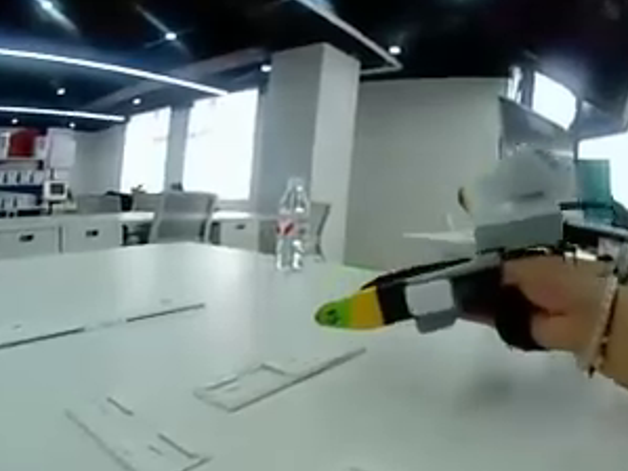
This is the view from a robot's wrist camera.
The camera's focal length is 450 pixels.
Please report the distance between the lens and the point at (274, 120).
14.9 feet

What depth does the camera see the point at (379, 402) at?
0.9 feet

In this picture, how far from the camera is the point at (372, 89)?
16.6 feet

By how much does the camera's distance to the point at (53, 78) exceed its distance to the point at (276, 371)?
15.8 feet

Say whether the point at (225, 171) is located less than 10 feet from the camera that shot this. Return a boolean.
false

